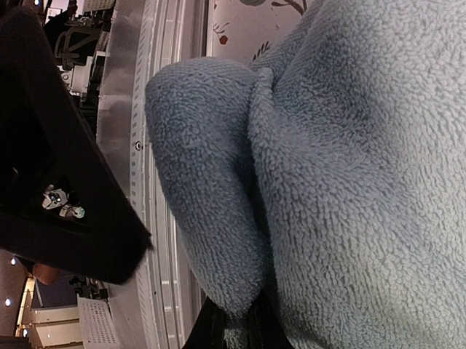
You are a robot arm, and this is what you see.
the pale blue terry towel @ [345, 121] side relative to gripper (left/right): Right
